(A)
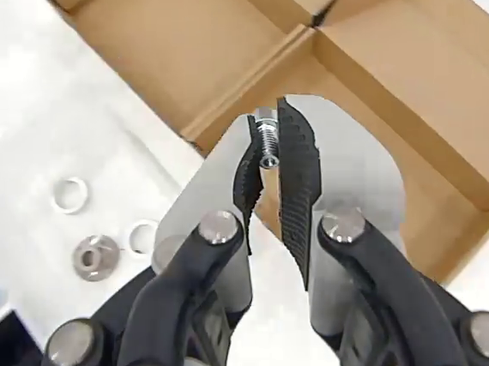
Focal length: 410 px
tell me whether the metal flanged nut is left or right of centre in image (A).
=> left
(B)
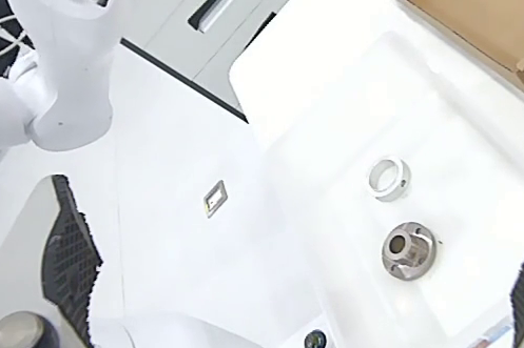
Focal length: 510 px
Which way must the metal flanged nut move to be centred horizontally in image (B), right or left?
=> left
